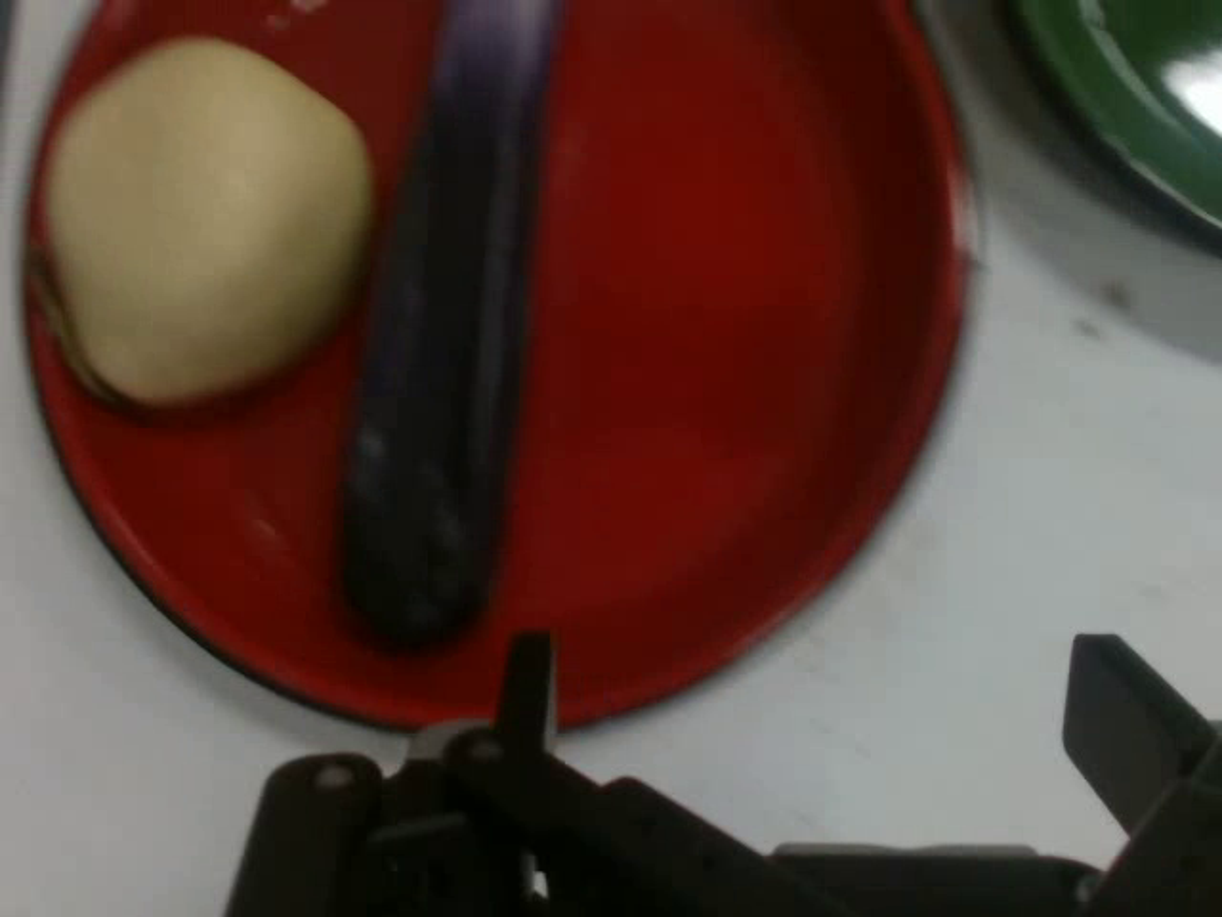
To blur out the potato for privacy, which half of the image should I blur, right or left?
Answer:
left
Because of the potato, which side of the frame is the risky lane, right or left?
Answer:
left
